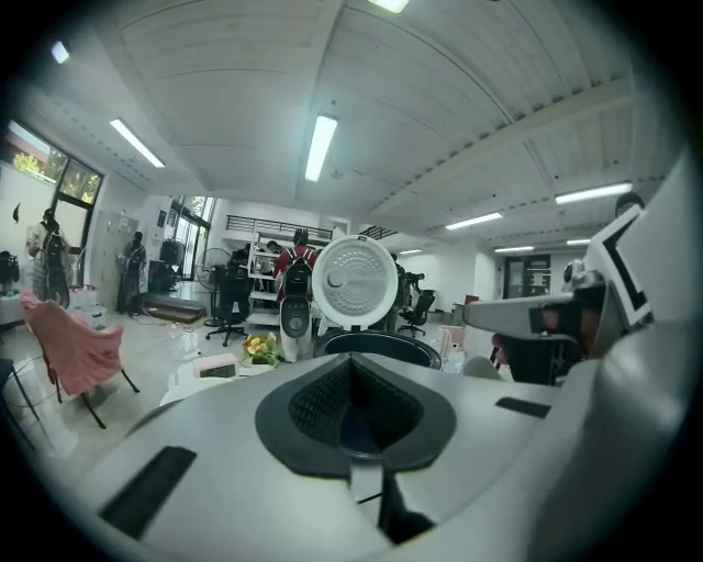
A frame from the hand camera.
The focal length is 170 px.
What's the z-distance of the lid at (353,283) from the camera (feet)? 1.6 ft
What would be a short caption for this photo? Fisheye view from a robot gripper in a bright workspace
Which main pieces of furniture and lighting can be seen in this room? pink-covered chair, office chairs, shelves, ceiling lights
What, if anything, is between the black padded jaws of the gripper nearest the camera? nothing clearly visible
